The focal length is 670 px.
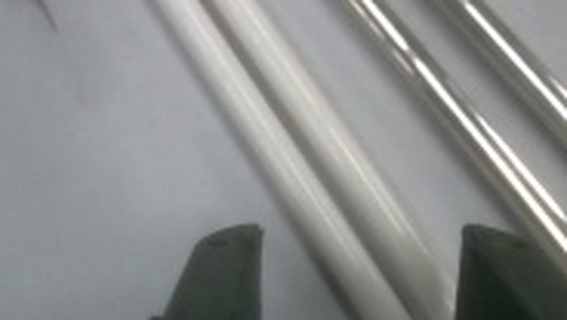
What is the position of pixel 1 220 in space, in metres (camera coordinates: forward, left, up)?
(0.115, 0.048, -0.010)

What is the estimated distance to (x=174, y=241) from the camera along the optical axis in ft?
0.386

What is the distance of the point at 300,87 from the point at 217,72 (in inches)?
0.59

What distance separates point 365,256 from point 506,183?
0.030 meters

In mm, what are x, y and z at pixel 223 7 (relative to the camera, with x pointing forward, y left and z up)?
(122, 10, 27)

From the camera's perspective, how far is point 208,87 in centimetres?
12.0

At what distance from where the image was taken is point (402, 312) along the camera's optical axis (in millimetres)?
121

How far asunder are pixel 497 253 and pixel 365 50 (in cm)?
5.1

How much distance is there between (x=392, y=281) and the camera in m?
0.121

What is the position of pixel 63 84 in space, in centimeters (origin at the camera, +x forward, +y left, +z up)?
(11.8, 3.8, 1.3)

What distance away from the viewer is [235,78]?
12.1 centimetres

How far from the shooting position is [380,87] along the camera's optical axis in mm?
123

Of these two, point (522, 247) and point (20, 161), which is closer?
point (522, 247)

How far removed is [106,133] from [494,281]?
2.76 inches

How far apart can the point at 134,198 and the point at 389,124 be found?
0.156ft

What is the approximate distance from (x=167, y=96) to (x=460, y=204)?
0.185 ft

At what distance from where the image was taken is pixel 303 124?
0.121 m

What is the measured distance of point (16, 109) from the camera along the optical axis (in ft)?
0.384

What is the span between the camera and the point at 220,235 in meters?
0.093

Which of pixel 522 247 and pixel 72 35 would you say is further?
pixel 72 35
